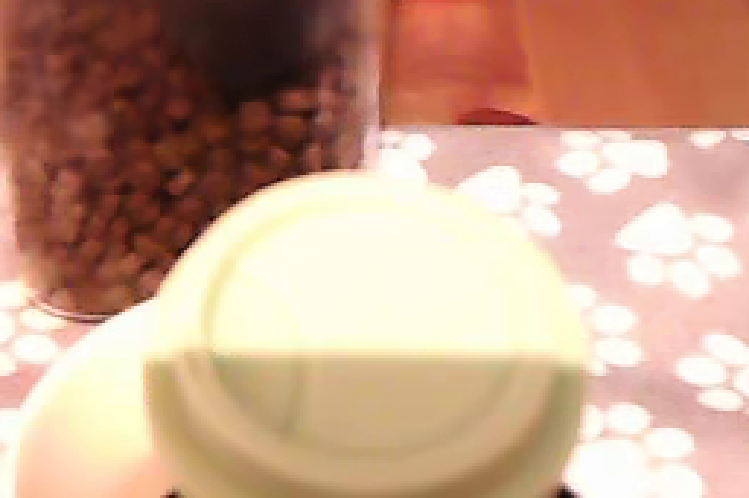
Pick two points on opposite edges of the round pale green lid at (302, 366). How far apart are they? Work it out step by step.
Real size ≈ 3.3 cm
Opposite edges: (150, 353), (580, 392)
Size in the image = √((580 − 150)² + (392 − 353)²) = 432 px
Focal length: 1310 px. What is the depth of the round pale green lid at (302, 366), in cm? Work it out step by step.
Depth = focal length × real size ÷ size in the image = 1310 × 3.3 ÷ 432 = 10.0 cm
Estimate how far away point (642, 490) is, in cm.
29.5
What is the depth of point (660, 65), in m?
0.43
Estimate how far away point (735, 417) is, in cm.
31.4
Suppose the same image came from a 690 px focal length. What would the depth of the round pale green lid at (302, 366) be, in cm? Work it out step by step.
Depth = focal length × real size ÷ size in the image = 690 × 3.3 ÷ 432 = 5.3 cm
